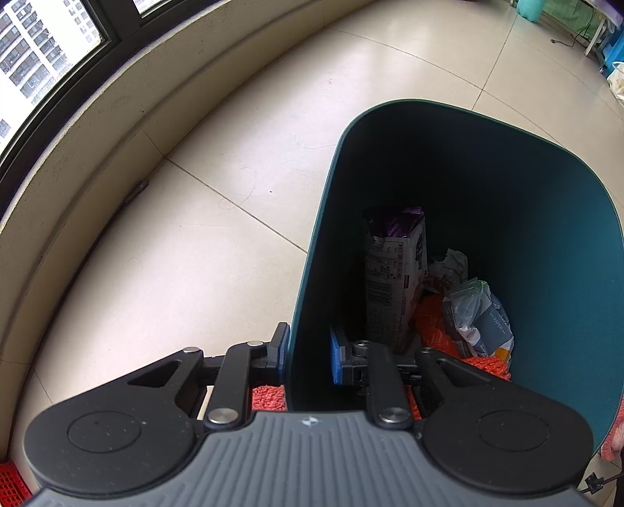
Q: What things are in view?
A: Gripper, bin, packets, wrappers, tiled floor, red textured material, window, buildings
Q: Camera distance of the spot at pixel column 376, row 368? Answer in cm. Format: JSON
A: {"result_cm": 8}
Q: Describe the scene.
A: A dark gripper reaches toward a teal bin holding some crumpled packets and wrappers, with its two fingers on either side of the bin's rim. The floor is covered in pale tiles, and a curved wall with a window runs along the left. Tall buildings can be seen outside.
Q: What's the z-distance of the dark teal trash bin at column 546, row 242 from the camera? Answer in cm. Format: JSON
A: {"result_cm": 19}
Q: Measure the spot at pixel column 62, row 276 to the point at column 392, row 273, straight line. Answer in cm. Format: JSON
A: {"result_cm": 59}
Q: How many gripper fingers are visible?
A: Two
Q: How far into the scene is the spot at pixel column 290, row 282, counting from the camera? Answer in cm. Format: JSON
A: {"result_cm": 41}
